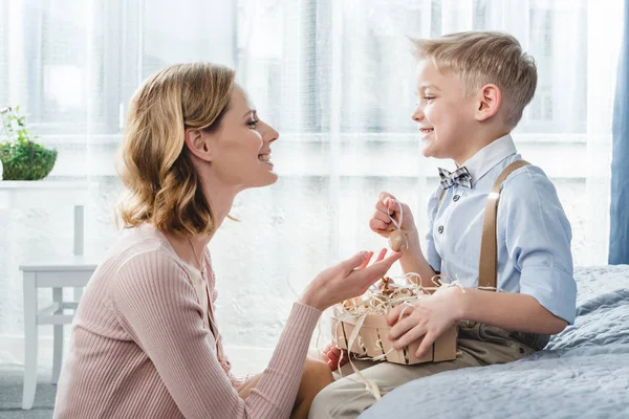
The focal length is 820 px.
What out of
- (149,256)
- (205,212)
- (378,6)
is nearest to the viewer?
(149,256)

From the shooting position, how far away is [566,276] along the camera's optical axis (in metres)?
1.34

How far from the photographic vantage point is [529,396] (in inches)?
40.3

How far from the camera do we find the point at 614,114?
3.25 meters

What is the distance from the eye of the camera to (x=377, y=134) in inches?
137

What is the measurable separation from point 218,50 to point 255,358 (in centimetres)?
133

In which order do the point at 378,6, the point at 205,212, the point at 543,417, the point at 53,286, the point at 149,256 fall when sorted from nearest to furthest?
the point at 543,417 → the point at 149,256 → the point at 205,212 → the point at 53,286 → the point at 378,6

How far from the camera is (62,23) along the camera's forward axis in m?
3.52

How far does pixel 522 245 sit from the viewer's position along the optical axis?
137cm

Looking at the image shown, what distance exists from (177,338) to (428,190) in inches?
93.0

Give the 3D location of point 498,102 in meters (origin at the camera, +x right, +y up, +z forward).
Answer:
(0.36, 0.21, 1.61)

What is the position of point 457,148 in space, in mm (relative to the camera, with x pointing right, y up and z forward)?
(289, 124, 1653)

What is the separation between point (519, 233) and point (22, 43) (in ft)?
9.10

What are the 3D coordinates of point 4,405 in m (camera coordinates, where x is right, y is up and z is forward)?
(-1.10, -0.70, 2.91)

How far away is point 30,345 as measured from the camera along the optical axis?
9.62 ft

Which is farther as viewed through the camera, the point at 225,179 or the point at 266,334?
the point at 266,334

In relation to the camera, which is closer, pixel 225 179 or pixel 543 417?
pixel 543 417

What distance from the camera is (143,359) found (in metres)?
1.31

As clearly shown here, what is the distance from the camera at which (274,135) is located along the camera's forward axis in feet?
5.51

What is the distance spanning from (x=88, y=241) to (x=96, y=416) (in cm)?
229

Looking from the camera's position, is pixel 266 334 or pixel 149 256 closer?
pixel 149 256

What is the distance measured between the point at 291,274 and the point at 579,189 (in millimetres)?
1297

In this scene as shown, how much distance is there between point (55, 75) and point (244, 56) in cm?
83
